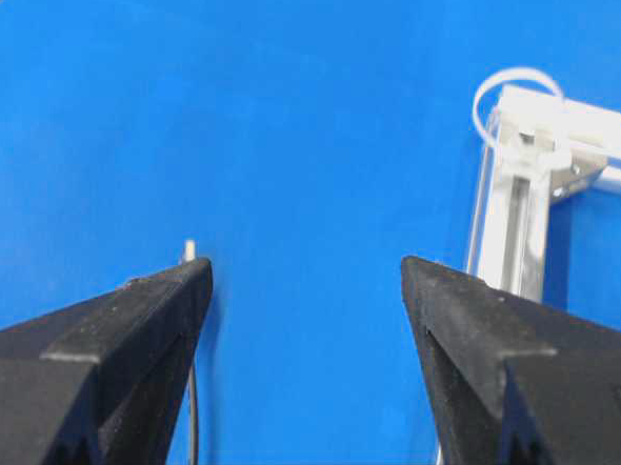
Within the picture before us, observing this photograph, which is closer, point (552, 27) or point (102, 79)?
point (102, 79)

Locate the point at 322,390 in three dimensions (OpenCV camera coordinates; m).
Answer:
(0.005, 0.068, 0.291)

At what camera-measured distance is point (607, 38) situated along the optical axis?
42.6 centimetres

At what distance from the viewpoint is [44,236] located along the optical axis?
31.3cm

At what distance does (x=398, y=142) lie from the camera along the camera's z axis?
36.7 cm

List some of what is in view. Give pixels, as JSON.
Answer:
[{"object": "wire", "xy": [191, 399]}, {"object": "whitish ring", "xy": [505, 74]}]

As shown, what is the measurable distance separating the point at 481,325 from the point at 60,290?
0.785ft

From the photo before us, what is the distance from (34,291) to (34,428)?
0.238 metres

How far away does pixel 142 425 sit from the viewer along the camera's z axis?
0.120 m

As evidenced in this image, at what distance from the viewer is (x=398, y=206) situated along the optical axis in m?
0.345

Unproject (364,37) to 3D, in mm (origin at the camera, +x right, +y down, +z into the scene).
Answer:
(32, -115, 404)

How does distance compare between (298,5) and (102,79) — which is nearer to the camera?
(102,79)

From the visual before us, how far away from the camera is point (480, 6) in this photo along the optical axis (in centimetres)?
43.0

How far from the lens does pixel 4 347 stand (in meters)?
0.093

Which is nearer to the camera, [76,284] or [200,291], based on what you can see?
[200,291]

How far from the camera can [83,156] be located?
33.8 centimetres

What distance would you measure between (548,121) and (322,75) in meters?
0.125

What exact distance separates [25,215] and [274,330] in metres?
0.128
